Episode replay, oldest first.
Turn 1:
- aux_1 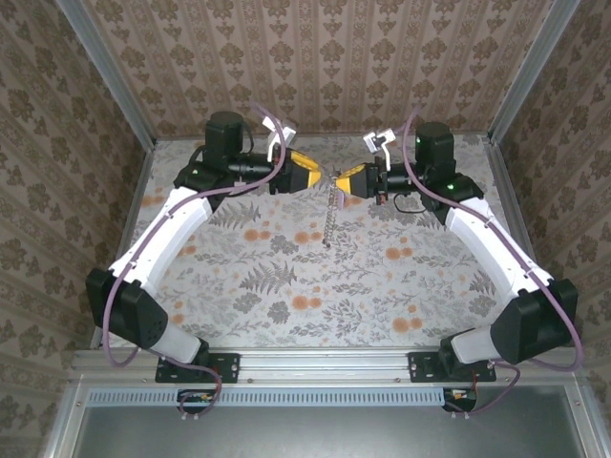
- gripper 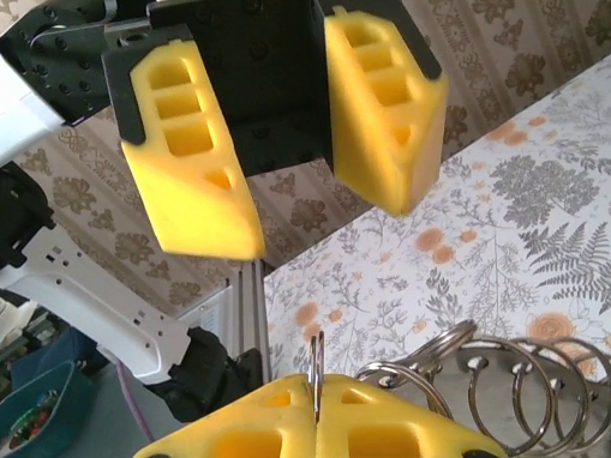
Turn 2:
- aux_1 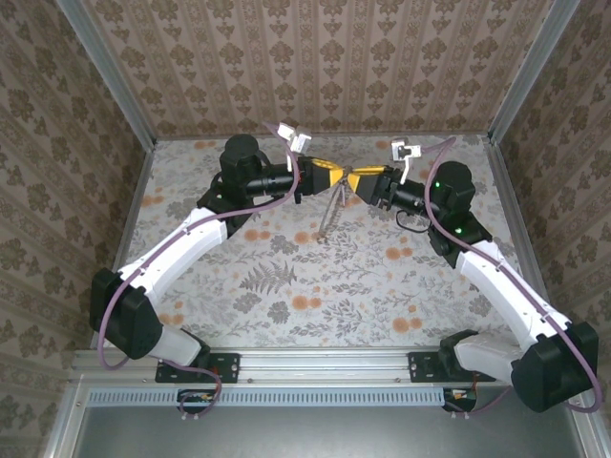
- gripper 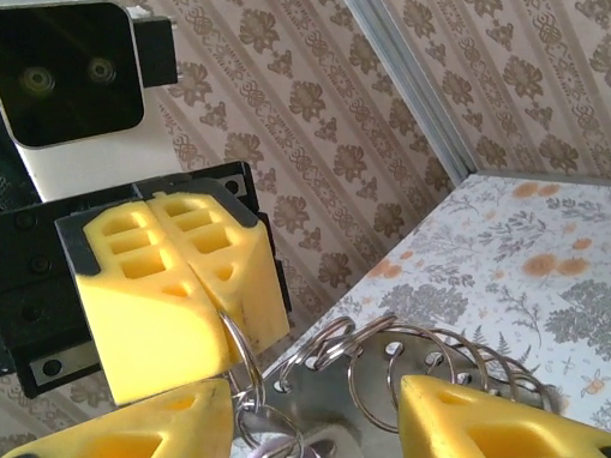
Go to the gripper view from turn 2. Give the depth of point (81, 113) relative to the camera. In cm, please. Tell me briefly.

The z-distance from the camera to point (81, 113) is 15.5 centimetres.

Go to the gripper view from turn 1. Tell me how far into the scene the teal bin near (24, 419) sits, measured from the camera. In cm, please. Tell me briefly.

Along the camera's viewing axis, the teal bin near (24, 419) is 89.9 centimetres out.

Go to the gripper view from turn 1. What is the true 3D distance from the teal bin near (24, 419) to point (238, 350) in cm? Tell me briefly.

distance from the teal bin near (24, 419) to point (238, 350) is roughly 50.8 centimetres

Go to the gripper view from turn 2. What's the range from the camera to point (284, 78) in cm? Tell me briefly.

Point (284, 78) lies at roughly 77.8 centimetres from the camera.

